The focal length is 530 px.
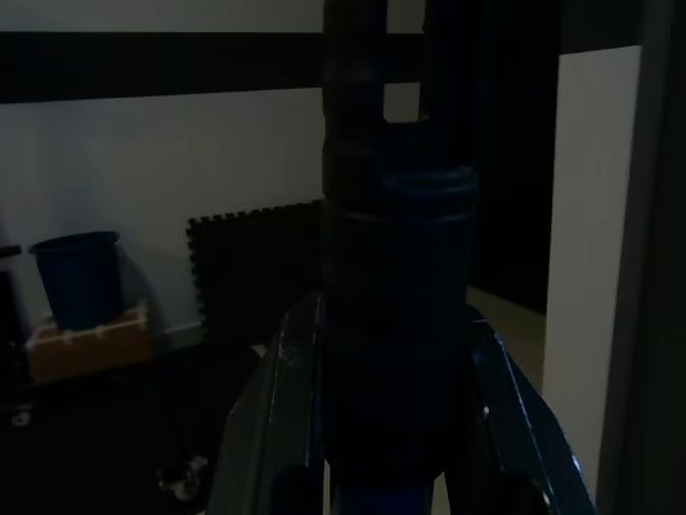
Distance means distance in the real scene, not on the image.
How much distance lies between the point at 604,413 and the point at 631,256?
0.316 meters

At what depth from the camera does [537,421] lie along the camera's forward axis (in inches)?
2.74

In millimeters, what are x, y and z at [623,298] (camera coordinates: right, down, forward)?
(505, 73, 938)

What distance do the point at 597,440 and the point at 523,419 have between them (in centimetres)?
112.7

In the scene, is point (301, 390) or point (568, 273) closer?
point (301, 390)

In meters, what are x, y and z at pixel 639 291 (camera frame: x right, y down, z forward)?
(0.542, 0.062, 0.954)

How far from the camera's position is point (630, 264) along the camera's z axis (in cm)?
92.0

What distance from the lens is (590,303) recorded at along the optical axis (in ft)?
3.182

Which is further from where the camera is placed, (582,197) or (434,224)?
(582,197)

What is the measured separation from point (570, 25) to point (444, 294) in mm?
983

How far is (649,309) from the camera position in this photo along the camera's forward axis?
95.5cm

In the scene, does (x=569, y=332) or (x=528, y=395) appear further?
(x=569, y=332)

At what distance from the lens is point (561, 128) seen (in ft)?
3.069

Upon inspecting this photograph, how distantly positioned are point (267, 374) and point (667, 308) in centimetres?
103.9

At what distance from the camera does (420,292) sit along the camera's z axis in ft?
0.230

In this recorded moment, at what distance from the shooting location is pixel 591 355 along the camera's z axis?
99.4 centimetres

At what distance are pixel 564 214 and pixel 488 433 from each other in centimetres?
99.2

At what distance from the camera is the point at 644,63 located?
807 mm

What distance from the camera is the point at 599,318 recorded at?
37.88 inches

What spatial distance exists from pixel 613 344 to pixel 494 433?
1022 mm

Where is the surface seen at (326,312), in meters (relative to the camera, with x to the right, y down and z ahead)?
(-0.002, 0.008, 0.078)
